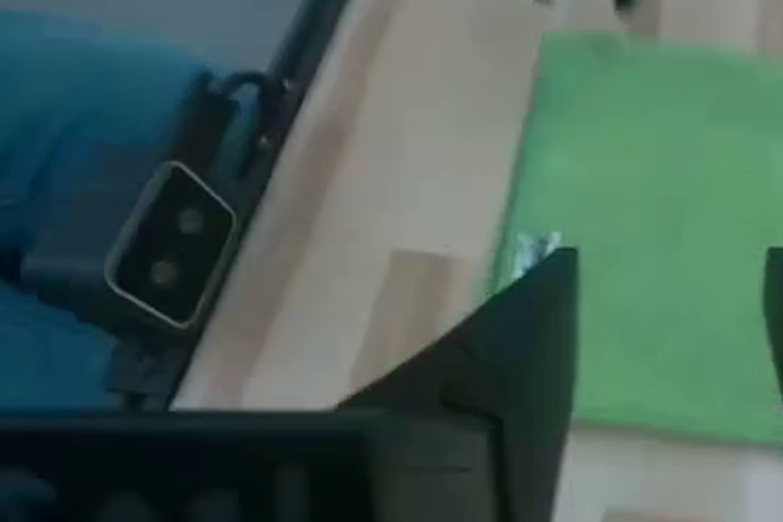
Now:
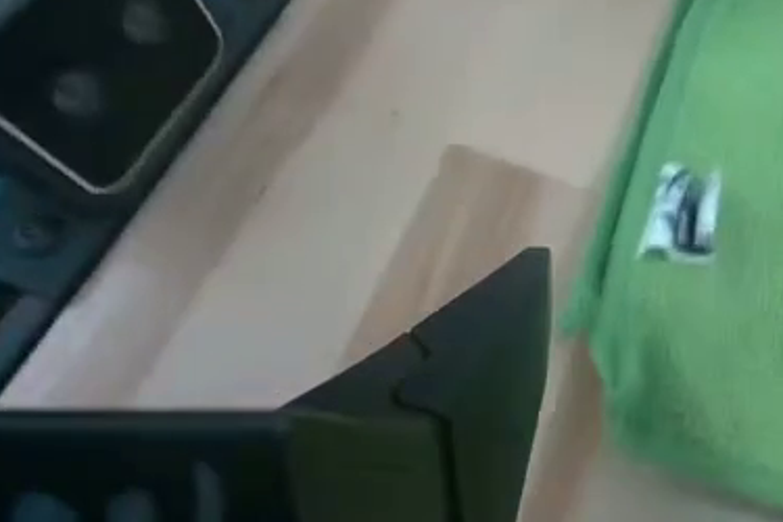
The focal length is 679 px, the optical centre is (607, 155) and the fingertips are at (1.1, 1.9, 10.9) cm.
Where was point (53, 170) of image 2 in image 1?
[158, 320]
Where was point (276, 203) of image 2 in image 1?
[288, 312]
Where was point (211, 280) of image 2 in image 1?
[257, 367]
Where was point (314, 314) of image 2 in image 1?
[322, 377]
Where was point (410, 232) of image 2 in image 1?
[375, 314]
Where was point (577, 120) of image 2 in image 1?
[468, 216]
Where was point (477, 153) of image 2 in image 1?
[410, 252]
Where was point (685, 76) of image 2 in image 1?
[533, 168]
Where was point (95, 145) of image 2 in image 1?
[177, 299]
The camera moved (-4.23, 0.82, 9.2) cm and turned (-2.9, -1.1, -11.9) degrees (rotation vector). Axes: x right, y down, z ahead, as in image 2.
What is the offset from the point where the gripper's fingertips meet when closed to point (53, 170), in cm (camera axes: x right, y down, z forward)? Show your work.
Same point in image 1: (158, 320)
Lens distortion: small
Without the rotation = (158, 320) rotated by (2.9, 1.1, 11.9) degrees = (159, 190)
Shift in x = 159 - 53 = 106 px
Pixels from centre = 159 - 607 = -448 px
Depth = (focal length * move right - pixels from centre * move ahead) / shift = (679 * (-4.23) - (-448) * 9.2) / 106 = (-2872.17 - (-4121.6)) / 106 = 1249.43 / 106 = 11.8 cm
Right of the camera ~ -9.8 cm
Down from the camera ~ 0.3 cm
Offset = (right, down, depth) - fingertips = (-9.8, 0.3, 11.8) - (1.1, 1.9, 10.9) = (-10.9, -1.6, 0.9) cm
Between the fingers? no
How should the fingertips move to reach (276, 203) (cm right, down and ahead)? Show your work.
Same point in image 1: (288, 312)
Lens distortion: small
Without the rotation = (288, 312) rotated by (2.9, 1.1, 11.9) degrees = (285, 209)
Shift in x = 285 - 276 = 9 px, too small to triangulate
Estimated depth ~ 14.8 cm
Right of the camera = (x - centre x) * depth / focal length = (276 - 607) * 14.8 / 679 = -7.2 cm
Down from the camera = (y - centre y) * depth / focal length = (203 - 155) * 14.8 / 679 = 1.0 cm
Offset = (right, down, depth) - fingertips = (-7.2, 1.0, 14.8) - (1.1, 1.9, 10.9) = (-8.3, -0.9, 3.9) cm
Between the fingers? no
